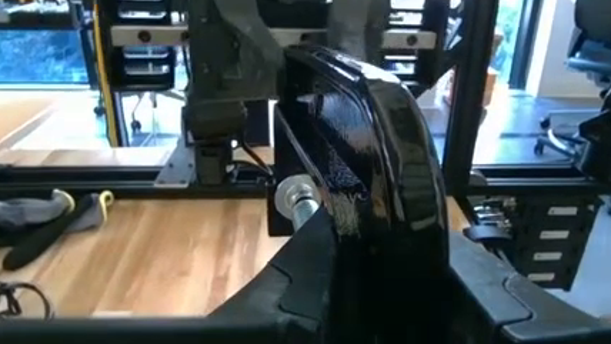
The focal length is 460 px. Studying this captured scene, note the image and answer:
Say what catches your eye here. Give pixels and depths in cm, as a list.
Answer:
- dark bar [357, 162]: 9.2 cm

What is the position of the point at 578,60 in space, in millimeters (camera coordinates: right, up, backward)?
(1339, 545, -2188)

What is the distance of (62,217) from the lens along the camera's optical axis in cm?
61.6

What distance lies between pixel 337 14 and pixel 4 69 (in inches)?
141.87

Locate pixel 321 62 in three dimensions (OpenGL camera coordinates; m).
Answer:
(0.004, 0.028, -0.115)

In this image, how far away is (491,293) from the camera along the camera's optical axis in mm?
67

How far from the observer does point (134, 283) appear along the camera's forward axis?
0.530 metres

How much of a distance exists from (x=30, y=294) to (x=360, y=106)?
1.789ft

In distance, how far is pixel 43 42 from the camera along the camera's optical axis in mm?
3088

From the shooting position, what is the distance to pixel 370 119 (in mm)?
84

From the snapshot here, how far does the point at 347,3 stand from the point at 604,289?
1.793 meters

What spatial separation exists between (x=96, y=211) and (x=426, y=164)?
24.90 inches

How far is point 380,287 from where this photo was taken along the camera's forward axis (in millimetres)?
82

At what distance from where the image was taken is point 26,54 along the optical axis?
3102 millimetres

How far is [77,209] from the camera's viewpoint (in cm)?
63.1

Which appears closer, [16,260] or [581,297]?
[16,260]

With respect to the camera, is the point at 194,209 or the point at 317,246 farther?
the point at 194,209

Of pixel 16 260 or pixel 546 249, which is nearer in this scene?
pixel 16 260
